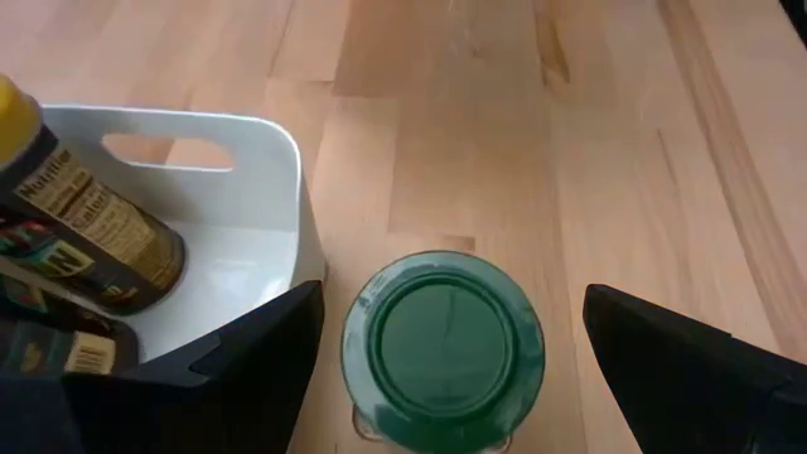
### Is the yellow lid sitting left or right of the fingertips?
Left

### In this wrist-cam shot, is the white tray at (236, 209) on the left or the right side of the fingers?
Left

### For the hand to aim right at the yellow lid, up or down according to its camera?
Up

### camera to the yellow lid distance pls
12.4 cm

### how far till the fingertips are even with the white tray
9.9 cm

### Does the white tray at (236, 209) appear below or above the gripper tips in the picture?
Above

